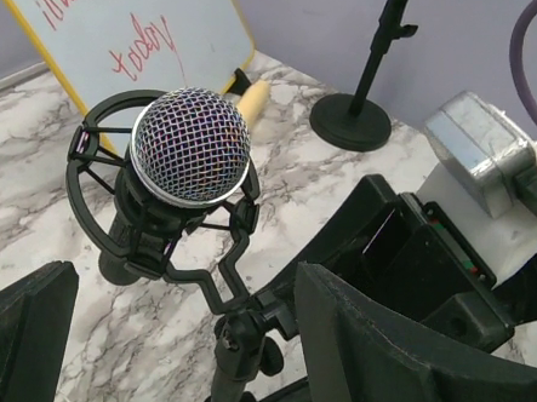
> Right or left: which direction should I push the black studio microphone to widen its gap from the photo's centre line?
left
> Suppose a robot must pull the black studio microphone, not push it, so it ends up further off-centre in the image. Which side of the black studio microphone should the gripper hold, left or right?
left
